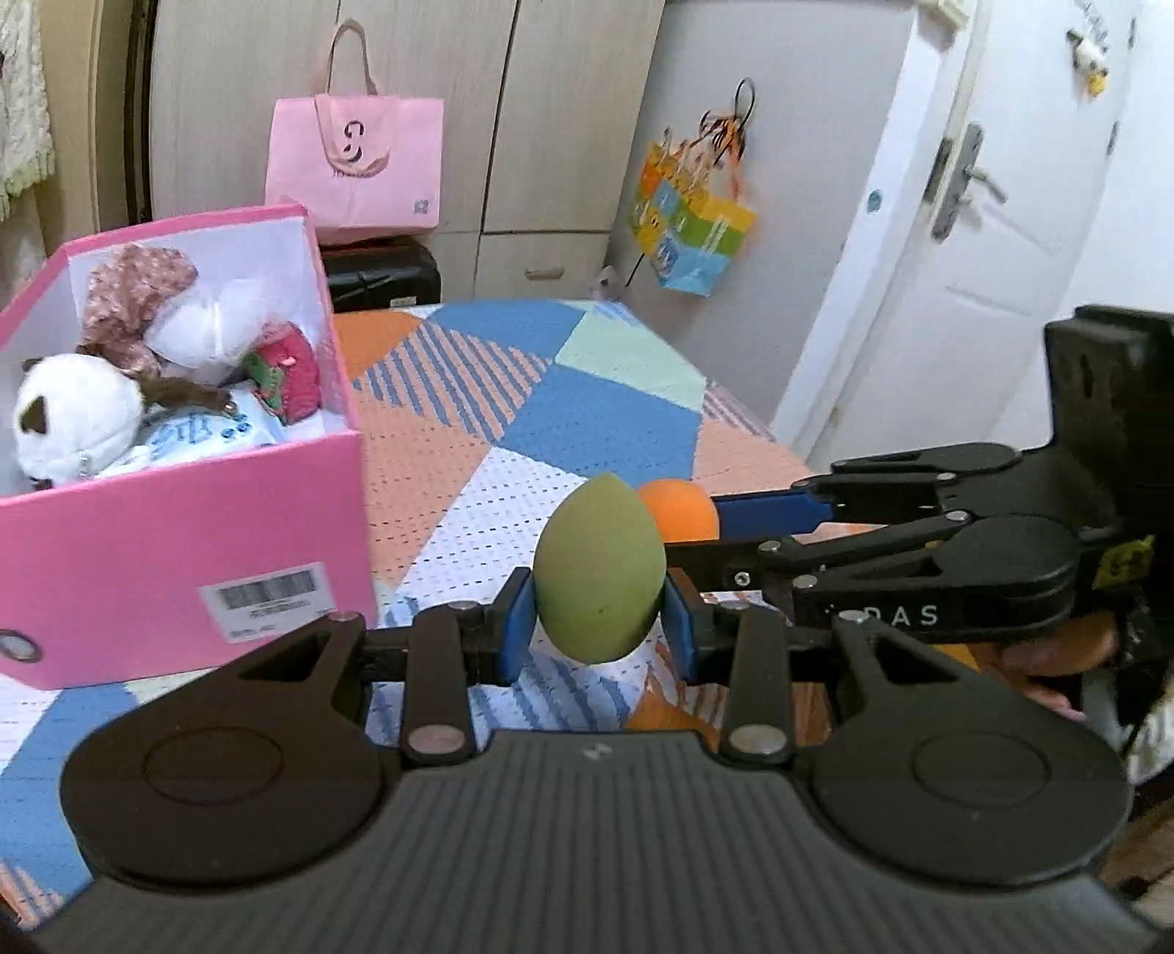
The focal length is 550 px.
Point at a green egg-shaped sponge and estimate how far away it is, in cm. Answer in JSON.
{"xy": [601, 551], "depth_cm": 13.4}
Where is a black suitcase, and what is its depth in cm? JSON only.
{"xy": [381, 273], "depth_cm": 84.6}
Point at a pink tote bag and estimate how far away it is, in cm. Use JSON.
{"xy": [360, 160], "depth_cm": 78.3}
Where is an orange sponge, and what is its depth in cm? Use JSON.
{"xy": [682, 508], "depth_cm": 20.5}
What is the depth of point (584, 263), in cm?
131.9
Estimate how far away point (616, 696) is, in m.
0.219
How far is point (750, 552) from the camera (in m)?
0.169
